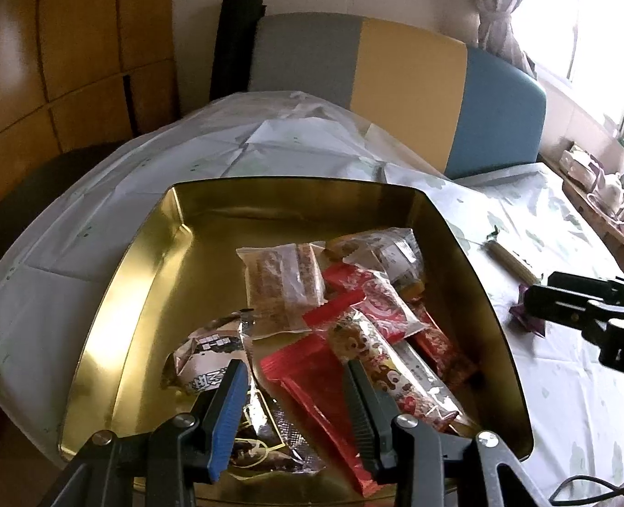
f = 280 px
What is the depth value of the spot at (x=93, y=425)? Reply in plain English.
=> That's 11.2 centimetres.
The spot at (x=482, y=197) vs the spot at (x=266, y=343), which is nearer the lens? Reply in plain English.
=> Pretty sure it's the spot at (x=266, y=343).
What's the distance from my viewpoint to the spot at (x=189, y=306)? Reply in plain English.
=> The camera is 21.7 centimetres from the spot at (x=189, y=306).
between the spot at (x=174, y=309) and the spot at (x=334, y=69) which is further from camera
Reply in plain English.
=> The spot at (x=334, y=69) is the more distant one.
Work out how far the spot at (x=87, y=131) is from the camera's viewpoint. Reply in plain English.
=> Its depth is about 70.8 centimetres.
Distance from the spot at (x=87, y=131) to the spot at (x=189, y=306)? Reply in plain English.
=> ~98.4 centimetres
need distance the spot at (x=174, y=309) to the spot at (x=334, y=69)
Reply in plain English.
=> I get 94.2 centimetres.
